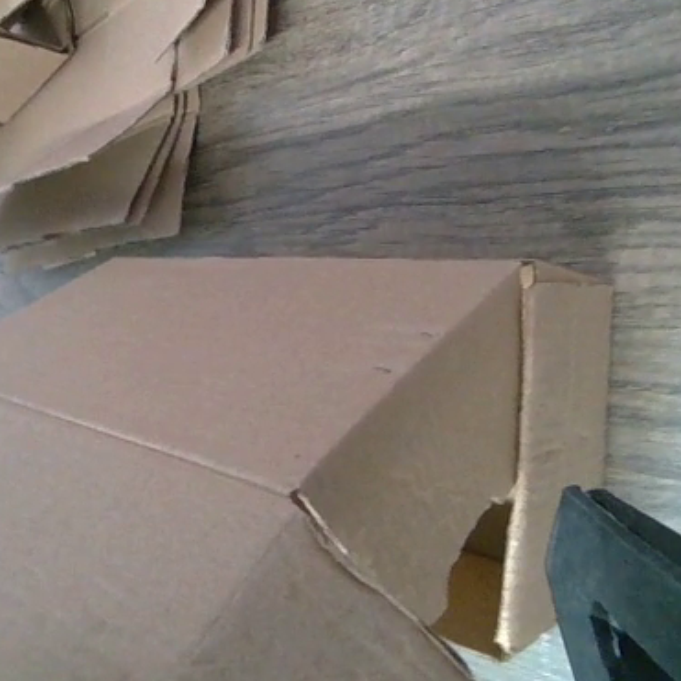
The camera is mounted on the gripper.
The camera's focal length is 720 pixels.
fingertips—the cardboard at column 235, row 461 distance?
4.5 centimeters

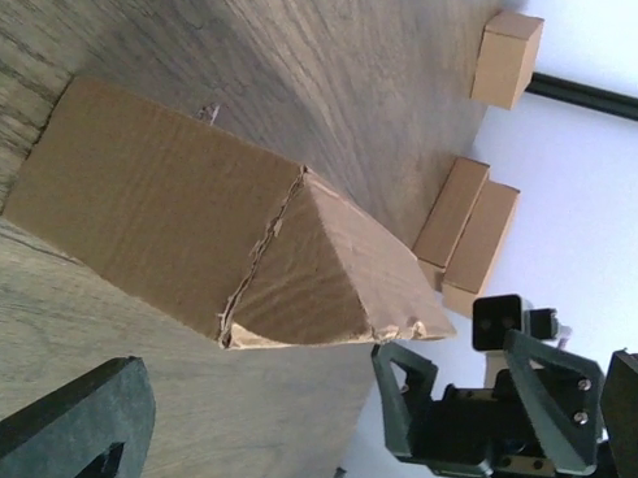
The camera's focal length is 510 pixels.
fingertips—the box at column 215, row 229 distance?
6.5 centimeters

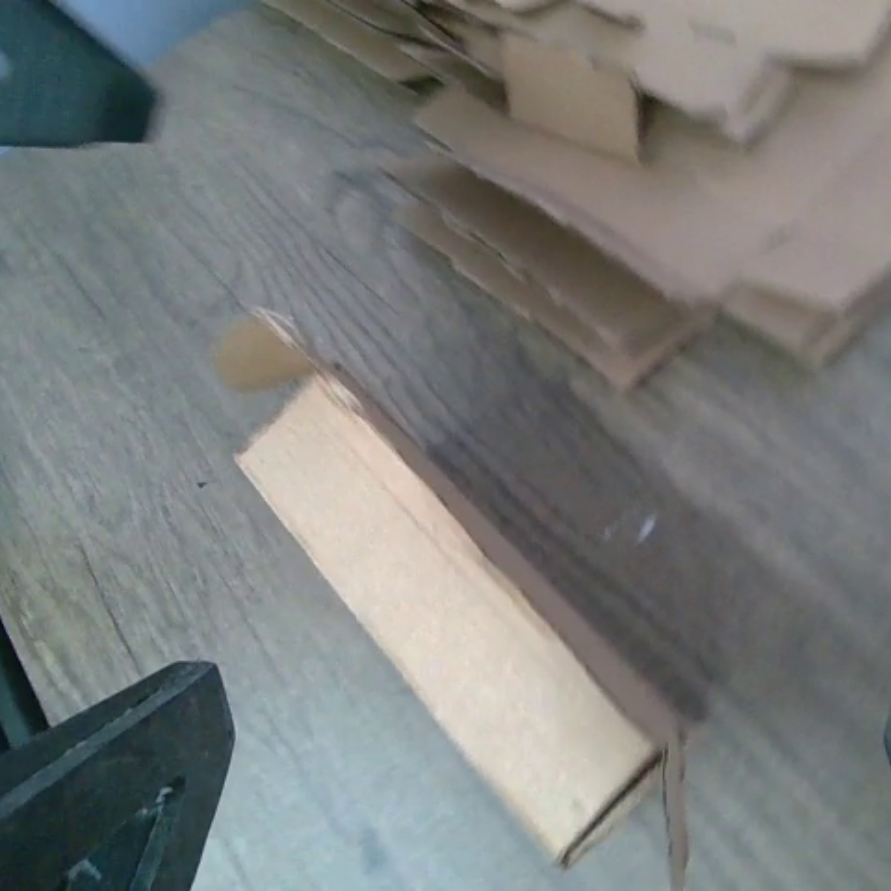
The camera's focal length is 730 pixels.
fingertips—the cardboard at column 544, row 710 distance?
12.0 centimeters

